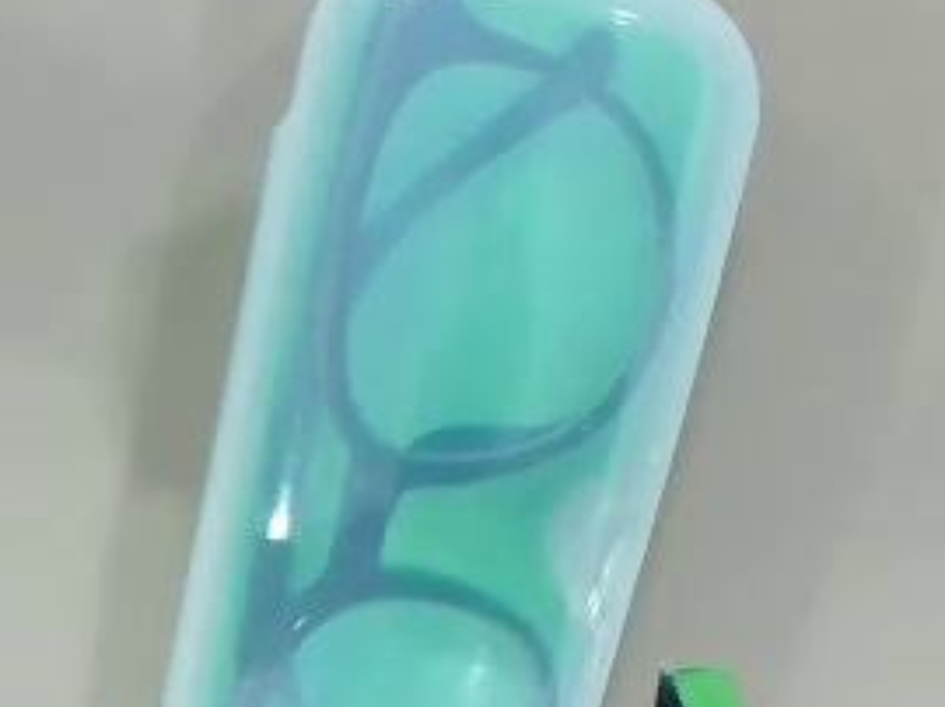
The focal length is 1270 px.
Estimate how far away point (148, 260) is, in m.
0.19
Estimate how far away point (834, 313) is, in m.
0.19
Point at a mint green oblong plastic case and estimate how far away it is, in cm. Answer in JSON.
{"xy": [519, 124], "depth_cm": 17.0}
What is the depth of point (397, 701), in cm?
18.7
